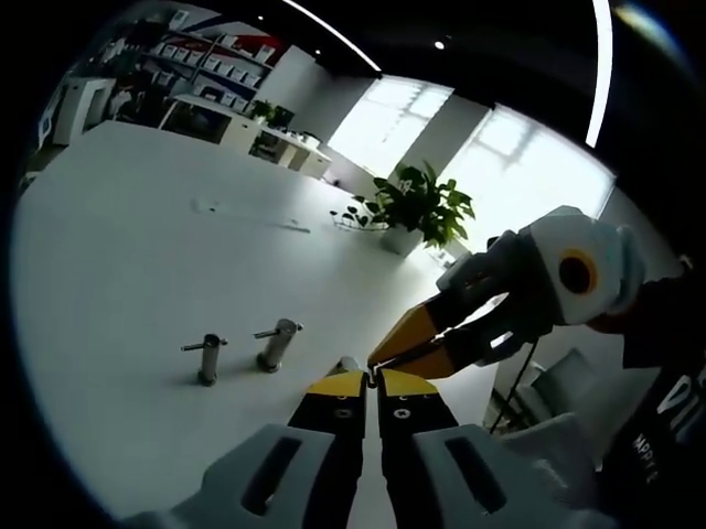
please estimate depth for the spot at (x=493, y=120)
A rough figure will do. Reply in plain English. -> The camera is 7ft from the spot at (x=493, y=120).
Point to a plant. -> (x=419, y=211)
